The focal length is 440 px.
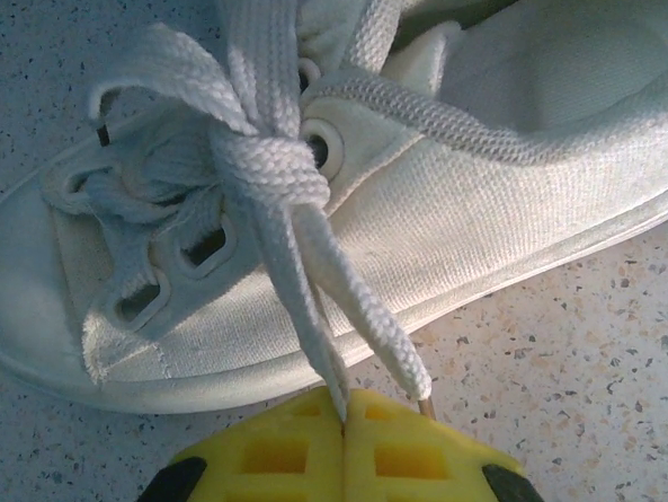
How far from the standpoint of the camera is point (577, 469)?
0.429 feet

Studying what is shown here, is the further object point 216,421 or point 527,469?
point 216,421

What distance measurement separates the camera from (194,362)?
0.121m

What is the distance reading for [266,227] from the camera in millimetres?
74

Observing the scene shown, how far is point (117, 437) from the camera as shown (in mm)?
170

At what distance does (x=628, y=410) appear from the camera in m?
0.130

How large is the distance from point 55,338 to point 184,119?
0.244ft

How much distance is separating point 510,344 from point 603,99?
0.250 feet

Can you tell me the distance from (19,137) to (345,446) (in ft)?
0.719

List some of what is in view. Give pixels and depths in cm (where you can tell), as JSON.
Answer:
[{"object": "laces", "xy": [317, 291]}, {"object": "knot", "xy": [273, 167], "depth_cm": 7.1}]

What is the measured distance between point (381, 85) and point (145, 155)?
0.069 metres

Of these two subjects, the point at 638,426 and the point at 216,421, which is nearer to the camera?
the point at 638,426

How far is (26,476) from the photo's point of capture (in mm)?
178

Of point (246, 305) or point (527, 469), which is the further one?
point (527, 469)

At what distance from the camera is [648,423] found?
128mm

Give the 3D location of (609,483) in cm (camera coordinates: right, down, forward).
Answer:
(8.2, 6.9, 12.8)

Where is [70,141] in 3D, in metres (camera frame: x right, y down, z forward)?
(-0.119, -0.049, 0.197)

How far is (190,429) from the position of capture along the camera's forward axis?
163mm
